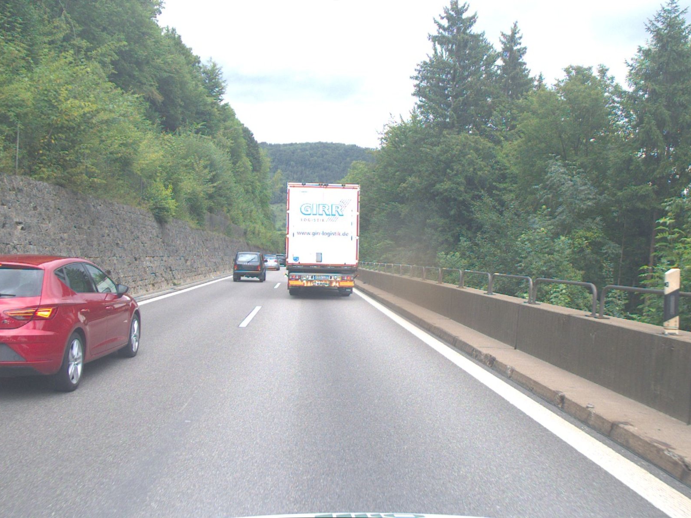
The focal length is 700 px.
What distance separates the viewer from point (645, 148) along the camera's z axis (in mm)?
26700

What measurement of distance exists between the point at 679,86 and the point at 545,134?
6894 millimetres

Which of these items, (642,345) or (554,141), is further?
(554,141)

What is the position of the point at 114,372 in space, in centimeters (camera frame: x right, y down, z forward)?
(-295, 138, 886)

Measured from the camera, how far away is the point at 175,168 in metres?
35.7

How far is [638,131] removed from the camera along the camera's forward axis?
1073 inches

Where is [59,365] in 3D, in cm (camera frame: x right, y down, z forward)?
(-282, 101, 684)

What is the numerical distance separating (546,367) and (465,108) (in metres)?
48.0

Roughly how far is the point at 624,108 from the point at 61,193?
24785mm

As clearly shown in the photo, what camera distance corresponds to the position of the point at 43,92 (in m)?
18.3

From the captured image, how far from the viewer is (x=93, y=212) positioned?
2131cm

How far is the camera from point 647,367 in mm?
7072

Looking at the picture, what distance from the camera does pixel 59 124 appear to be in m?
18.3

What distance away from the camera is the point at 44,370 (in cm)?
674

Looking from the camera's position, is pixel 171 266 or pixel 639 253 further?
pixel 171 266

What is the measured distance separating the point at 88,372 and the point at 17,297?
2.58 m

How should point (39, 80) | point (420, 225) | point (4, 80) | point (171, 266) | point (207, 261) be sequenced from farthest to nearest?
point (420, 225), point (207, 261), point (171, 266), point (39, 80), point (4, 80)

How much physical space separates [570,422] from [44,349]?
506cm

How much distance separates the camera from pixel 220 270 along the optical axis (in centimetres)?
4884

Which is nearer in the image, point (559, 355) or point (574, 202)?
point (559, 355)

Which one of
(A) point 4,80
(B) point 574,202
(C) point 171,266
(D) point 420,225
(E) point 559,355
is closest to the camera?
(E) point 559,355

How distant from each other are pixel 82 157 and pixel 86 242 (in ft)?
9.89

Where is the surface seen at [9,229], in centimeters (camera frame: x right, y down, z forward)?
(-718, -59, 1478)
